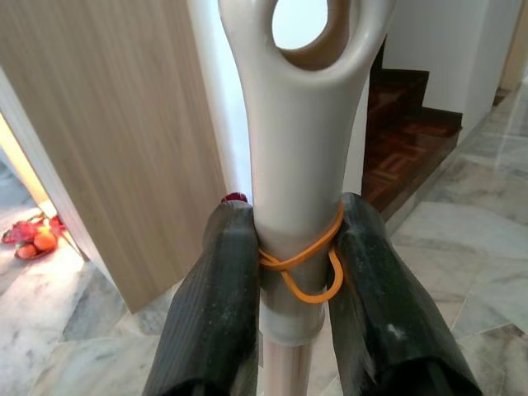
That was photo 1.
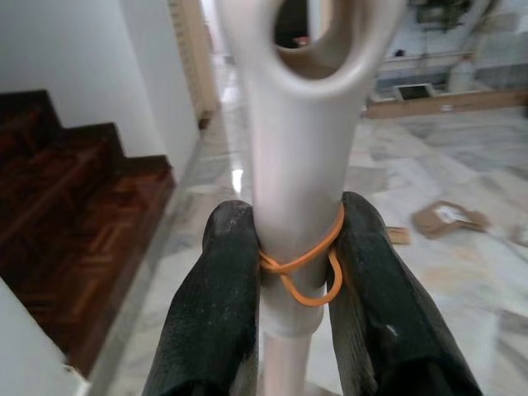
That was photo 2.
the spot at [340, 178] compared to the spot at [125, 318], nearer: spot at [340, 178]
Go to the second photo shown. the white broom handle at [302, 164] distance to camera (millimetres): 67
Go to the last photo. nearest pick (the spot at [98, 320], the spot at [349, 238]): spot at [349, 238]
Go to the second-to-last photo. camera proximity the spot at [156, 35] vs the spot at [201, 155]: spot at [156, 35]
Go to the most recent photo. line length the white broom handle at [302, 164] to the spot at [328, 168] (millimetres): 7
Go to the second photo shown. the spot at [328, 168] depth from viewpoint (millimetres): 72
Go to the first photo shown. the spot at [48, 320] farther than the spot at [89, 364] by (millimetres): 144
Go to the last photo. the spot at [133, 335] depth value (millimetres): 973
